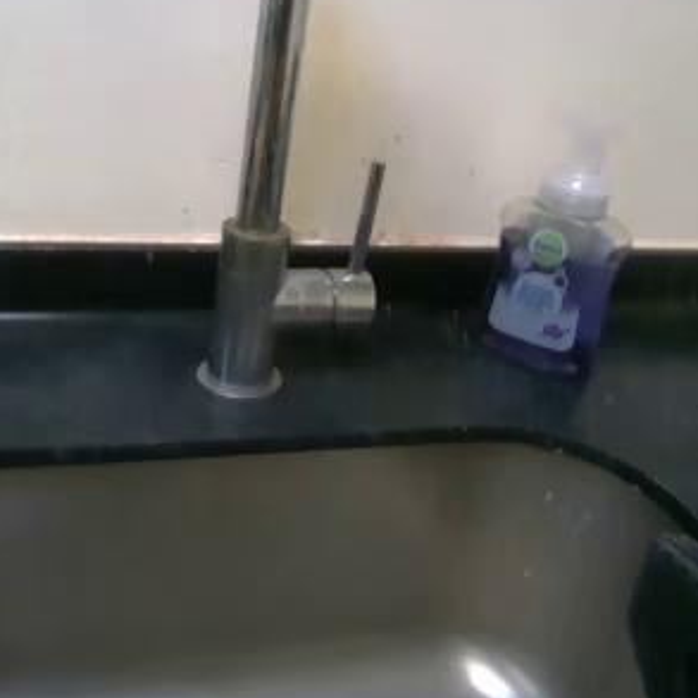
Input: The gripper is over the faucet and must go to the soap bottle at pixel (x=568, y=244). Which way across the image should it move, right or left?
Output: right
Input: Scanning the image like a line of English text, which would you come to first, the soap bottle at pixel (x=568, y=244) or the faucet?
Output: the faucet
